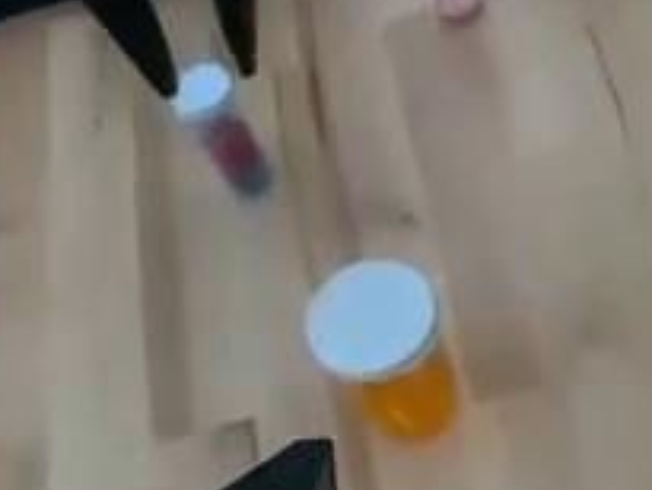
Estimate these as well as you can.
How far does the camera sit from pixel [507, 297]? Report lengths in cm. Digits only.
Answer: 41.2
depth from camera for the orange bottle at [373, 345]
Report lengths in cm. Digits only.
Answer: 34.3
What's the depth of pixel [205, 125] in this frame? Report lengths in cm. Digits only.
Answer: 44.4
Could you estimate how far pixel [446, 71] is from the camera? Report lengths in cm. Digits only.
Answer: 48.7
